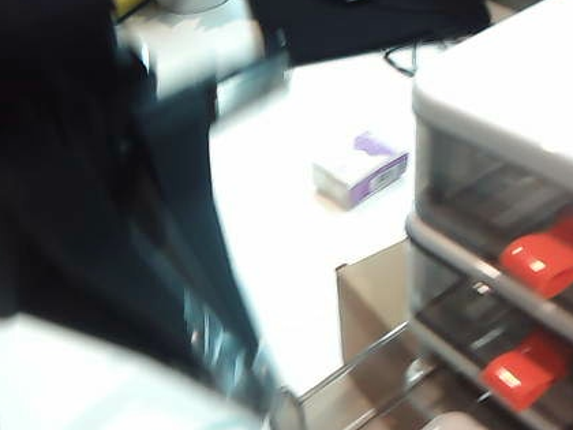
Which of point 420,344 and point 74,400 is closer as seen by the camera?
point 420,344

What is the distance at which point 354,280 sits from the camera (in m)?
0.351

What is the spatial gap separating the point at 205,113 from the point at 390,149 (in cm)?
39.1

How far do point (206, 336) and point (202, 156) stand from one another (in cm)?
5.5

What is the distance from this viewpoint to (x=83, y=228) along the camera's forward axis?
154 millimetres

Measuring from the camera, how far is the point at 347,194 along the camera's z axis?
541 millimetres

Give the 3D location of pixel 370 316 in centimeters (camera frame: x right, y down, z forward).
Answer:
(4.6, 5.5, 33.6)

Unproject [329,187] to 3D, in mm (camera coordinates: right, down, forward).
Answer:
(39, -25, 559)

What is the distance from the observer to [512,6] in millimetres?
824

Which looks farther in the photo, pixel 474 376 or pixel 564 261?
pixel 474 376

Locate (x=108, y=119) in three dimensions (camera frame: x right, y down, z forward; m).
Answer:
(-0.048, -0.026, 0.170)

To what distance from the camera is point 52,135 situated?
0.520ft

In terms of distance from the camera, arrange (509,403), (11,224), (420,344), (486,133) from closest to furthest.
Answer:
(11,224) < (486,133) < (509,403) < (420,344)

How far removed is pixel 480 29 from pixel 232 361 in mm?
719

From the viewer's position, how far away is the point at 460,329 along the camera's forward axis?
0.743 feet

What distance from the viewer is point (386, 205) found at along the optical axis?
0.547 m

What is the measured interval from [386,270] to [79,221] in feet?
0.749

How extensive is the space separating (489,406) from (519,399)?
0.063m

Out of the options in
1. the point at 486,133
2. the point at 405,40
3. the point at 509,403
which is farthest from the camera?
the point at 405,40

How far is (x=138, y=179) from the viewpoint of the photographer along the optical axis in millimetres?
172

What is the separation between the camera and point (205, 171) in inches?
7.15

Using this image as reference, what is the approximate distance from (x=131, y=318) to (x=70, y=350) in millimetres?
332

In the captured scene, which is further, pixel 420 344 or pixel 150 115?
pixel 420 344
